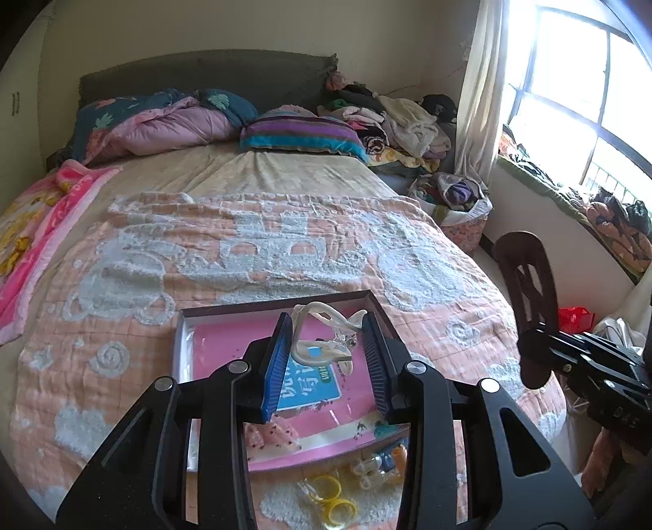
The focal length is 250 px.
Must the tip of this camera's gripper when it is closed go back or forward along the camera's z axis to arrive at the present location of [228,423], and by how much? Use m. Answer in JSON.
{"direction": "back", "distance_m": 0.077}

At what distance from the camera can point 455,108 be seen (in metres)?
1.575

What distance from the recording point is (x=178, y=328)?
11.46 inches

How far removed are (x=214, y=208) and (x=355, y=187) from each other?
19.56 inches

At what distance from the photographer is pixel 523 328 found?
0.383ft

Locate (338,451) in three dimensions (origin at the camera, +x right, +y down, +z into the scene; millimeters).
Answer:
(15, 224, 230)

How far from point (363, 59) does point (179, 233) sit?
7.010ft

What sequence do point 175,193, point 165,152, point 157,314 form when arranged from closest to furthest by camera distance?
point 157,314, point 175,193, point 165,152

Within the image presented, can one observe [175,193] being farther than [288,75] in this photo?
No

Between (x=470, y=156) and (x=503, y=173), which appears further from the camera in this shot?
(x=470, y=156)

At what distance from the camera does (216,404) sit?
59 millimetres

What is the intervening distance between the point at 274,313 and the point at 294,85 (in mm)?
1855

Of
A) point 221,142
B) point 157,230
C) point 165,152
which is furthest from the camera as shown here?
point 221,142

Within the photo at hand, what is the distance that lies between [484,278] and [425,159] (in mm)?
1387

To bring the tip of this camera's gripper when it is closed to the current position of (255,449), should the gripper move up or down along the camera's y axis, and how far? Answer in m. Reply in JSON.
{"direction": "down", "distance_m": 0.166}

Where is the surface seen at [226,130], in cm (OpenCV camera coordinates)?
(-48.7, -63.6, 104.8)

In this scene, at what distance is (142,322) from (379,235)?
55.7cm

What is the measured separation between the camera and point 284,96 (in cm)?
158.7

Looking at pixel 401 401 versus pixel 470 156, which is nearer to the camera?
pixel 401 401

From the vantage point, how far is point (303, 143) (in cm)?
106.9

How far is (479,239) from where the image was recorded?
1.531 meters

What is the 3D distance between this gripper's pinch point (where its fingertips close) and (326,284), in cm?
31.9

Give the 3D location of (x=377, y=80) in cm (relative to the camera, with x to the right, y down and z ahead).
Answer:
(46.2, -158.9, 178.6)

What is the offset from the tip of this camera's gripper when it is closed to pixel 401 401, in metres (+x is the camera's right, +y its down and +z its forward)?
(0.024, 0.009, -0.065)

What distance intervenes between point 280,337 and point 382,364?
4.3 centimetres

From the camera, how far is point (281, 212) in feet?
2.091

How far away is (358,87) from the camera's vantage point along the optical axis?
161.3cm
